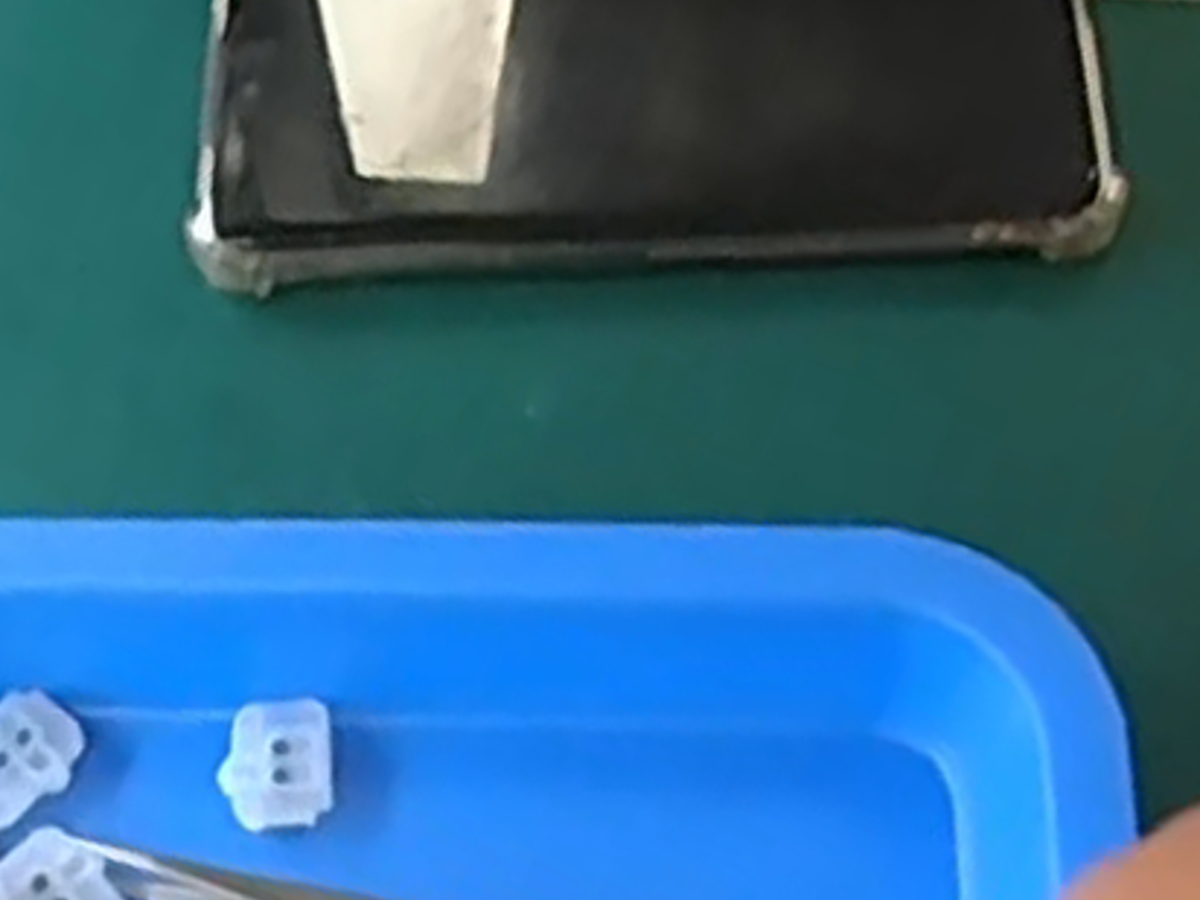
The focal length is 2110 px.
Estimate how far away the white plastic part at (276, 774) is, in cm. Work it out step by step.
Opposite edges: (273, 699), (273, 834)
Actual size ≈ 2.2 cm
Size in pixels = 834 - 699 = 135 px
Depth = focal length · actual size / size in pixels = 2110 · 2.2 / 135 = 34.4 cm
